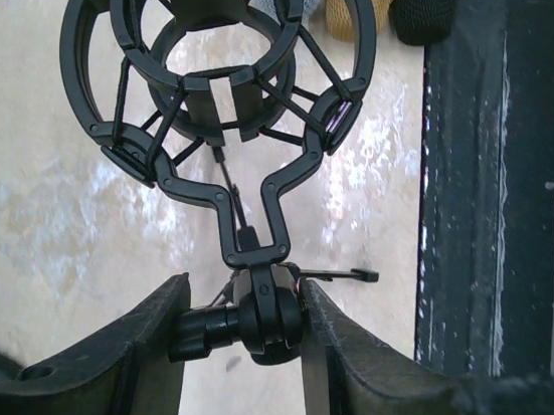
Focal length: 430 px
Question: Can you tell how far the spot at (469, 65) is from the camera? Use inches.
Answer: roughly 13.5 inches

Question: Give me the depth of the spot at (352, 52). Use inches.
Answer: roughly 13.2 inches

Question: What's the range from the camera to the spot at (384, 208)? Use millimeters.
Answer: roughly 337 millimeters

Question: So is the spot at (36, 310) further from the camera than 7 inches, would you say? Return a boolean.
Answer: true

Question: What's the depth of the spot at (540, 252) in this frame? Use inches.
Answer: roughly 13.6 inches

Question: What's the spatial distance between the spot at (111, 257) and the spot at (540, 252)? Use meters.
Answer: roughly 0.331 meters

